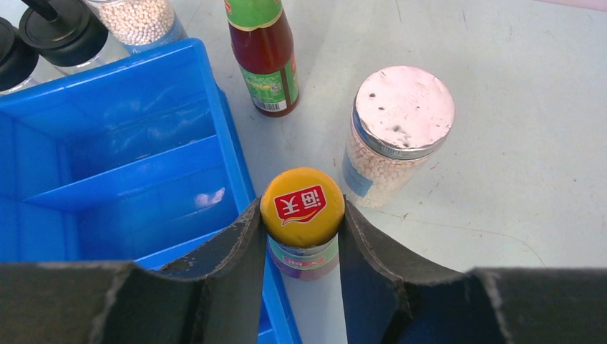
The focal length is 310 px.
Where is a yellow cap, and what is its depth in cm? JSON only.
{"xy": [302, 206], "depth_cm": 11.9}
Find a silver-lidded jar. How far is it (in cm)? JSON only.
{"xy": [403, 109], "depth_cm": 17.6}
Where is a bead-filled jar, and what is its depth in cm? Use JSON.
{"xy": [142, 21], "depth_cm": 25.7}
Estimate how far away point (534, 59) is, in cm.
35.4
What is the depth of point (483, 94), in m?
0.343
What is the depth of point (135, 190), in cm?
31.2
